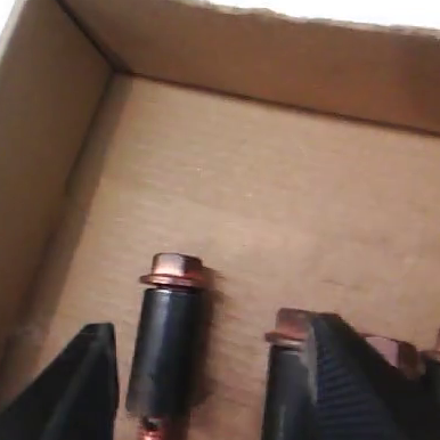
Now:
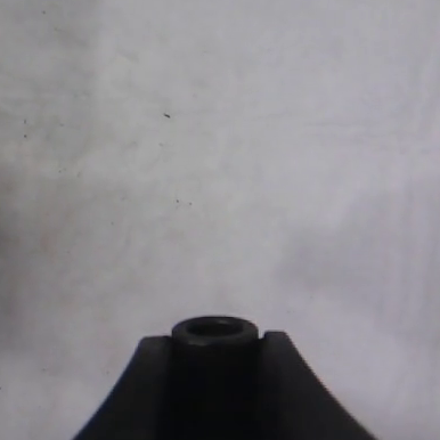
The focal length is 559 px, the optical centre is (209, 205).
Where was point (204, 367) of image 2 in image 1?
moved
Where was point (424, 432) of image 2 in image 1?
out of view
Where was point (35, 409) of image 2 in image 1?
out of view
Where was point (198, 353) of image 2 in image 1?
moved
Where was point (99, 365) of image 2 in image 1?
out of view
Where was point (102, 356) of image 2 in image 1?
out of view
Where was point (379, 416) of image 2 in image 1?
out of view
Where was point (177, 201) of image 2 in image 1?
out of view
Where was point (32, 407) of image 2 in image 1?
out of view
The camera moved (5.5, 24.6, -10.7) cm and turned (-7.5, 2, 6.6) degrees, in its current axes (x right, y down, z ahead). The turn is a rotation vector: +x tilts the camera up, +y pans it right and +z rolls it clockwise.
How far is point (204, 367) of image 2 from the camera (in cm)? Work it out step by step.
Match in image 1: it moved, so can't triangulate
Depth by eye ≈ 10.2 cm
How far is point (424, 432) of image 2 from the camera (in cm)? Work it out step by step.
Match in image 1: out of view, so can't triangulate
Depth by eye ≈ 21.3 cm
